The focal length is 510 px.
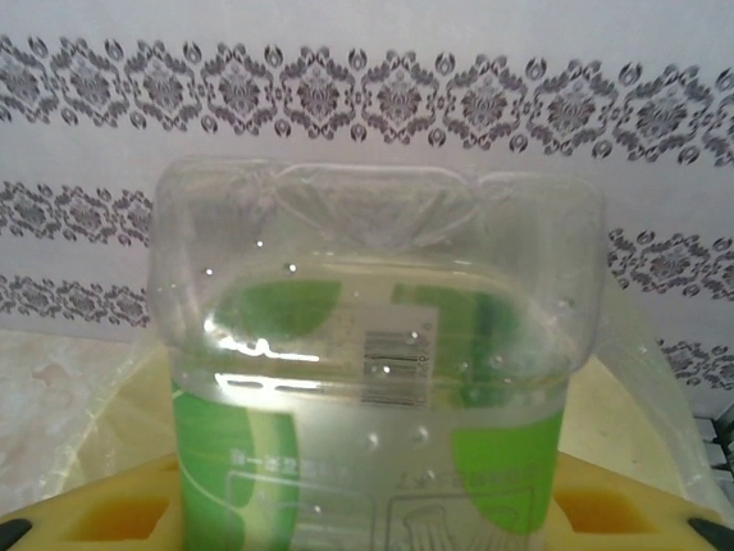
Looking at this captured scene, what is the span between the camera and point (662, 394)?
21.69 inches

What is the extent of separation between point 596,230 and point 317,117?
23.7 cm

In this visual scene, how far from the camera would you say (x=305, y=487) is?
2.38 inches

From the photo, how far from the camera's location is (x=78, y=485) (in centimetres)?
21.2

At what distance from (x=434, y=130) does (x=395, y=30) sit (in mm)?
77

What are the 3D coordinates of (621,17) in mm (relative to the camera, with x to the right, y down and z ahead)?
(155, -157, 306)

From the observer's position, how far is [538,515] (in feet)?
0.202

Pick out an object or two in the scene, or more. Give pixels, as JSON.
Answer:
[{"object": "clear green-labelled bottle", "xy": [375, 410]}]

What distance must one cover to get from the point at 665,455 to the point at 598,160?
0.756 ft

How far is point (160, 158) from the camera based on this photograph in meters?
0.423

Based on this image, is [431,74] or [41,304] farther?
[41,304]

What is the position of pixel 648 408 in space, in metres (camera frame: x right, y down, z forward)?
(0.128, 0.060, 0.230)

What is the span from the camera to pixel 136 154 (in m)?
0.423

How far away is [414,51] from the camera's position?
0.336 m

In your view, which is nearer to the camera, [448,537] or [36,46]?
[448,537]

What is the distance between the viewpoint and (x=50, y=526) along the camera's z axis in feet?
0.201

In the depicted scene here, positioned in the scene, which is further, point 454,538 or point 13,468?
point 13,468
